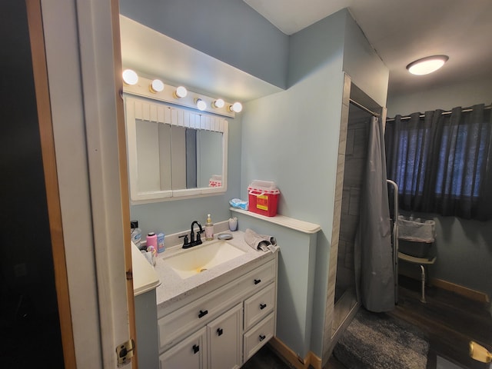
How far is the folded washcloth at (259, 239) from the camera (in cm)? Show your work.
Opposite edges: (244, 234), (276, 246)
Physical size: about 26.0 cm
Size in the image = sqrt((276 - 244)^2 + (246 - 234)^2) = 34 px
Focal length: about 190 px
Distance from the camera = focal length * physical size / size in the image = 190 * 26.0 / 34 = 145.3 cm
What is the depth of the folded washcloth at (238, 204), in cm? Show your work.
Opposite edges: (229, 201), (247, 205)
Physical size: about 17.4 cm
Size in the image = sqrt((247 - 229)^2 + (205 - 201)^2) = 18 px
Distance from the camera = focal length * physical size / size in the image = 190 * 17.4 / 18 = 183.7 cm
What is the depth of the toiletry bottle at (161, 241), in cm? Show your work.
Opposite edges: (161, 232), (161, 252)
Physical size: about 14.0 cm
Size in the image = 252 - 232 = 20 px
Distance from the camera = focal length * physical size / size in the image = 190 * 14.0 / 20 = 133.0 cm
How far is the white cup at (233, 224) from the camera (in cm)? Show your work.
Opposite edges: (233, 216), (233, 231)
Physical size: about 13.6 cm
Size in the image = 231 - 216 = 15 px
Distance from the camera = focal length * physical size / size in the image = 190 * 13.6 / 15 = 172.3 cm
